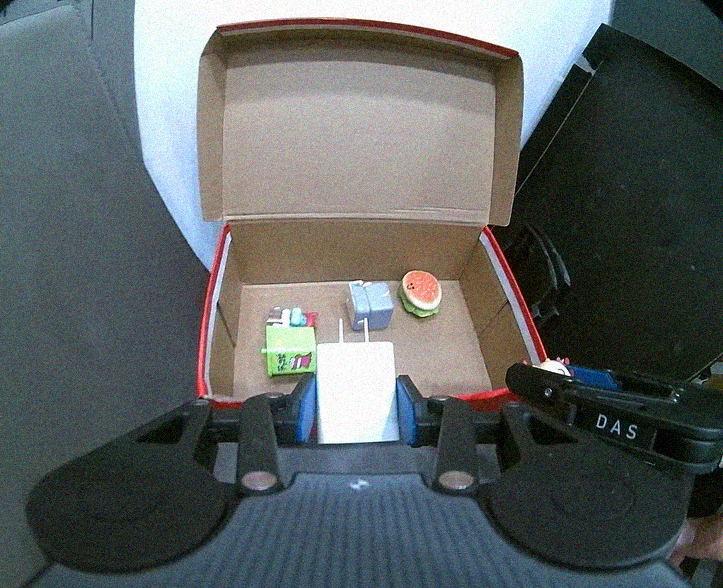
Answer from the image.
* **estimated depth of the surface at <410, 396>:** 0.117 m
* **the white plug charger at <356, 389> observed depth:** 0.144 m
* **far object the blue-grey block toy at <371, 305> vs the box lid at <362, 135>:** the blue-grey block toy
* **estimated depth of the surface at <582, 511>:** 0.042 m
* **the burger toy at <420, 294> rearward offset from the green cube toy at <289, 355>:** 0.085 m
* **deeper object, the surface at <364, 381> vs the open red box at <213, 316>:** the open red box at <213, 316>
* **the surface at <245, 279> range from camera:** 0.419 m
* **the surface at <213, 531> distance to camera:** 0.042 m
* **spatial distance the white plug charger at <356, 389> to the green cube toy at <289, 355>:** 0.196 m
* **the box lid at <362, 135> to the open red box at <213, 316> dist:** 0.239 m
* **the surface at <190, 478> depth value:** 0.054 m
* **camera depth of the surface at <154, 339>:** 0.259 m
